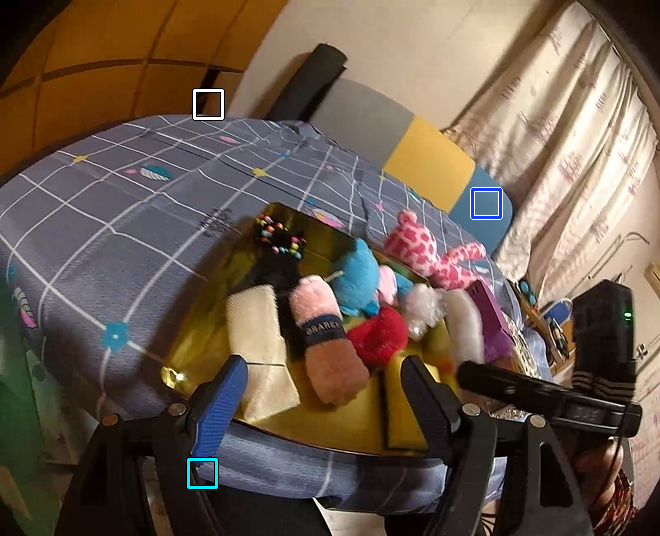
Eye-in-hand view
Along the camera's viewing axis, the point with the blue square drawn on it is 1.014 meters out.
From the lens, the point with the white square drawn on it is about 0.834 meters away.
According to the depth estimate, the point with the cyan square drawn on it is 0.137 meters from the camera.
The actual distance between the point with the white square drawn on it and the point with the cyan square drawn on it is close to 1.266 meters.
